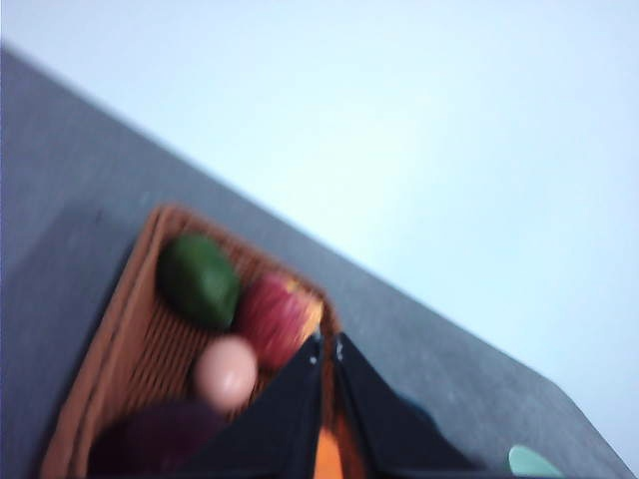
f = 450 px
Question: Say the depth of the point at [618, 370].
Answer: 1133 millimetres

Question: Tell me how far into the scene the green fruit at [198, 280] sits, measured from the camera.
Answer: 359 millimetres

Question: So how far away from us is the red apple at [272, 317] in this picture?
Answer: 364 millimetres

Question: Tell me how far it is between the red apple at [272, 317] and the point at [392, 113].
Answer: 469 millimetres

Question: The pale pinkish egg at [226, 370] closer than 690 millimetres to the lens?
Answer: yes

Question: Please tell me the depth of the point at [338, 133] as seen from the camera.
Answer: 725 millimetres

